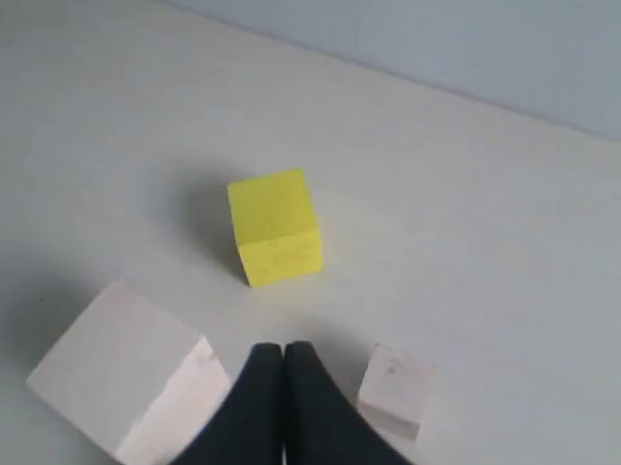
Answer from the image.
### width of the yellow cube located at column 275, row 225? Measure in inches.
2.4 in.

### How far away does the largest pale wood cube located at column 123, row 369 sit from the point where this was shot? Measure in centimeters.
31.5 cm.

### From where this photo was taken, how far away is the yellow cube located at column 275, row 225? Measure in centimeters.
37.9 cm.

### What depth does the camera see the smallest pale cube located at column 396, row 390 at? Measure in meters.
0.333 m.

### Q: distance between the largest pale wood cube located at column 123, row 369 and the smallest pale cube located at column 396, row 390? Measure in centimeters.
16.8 cm.

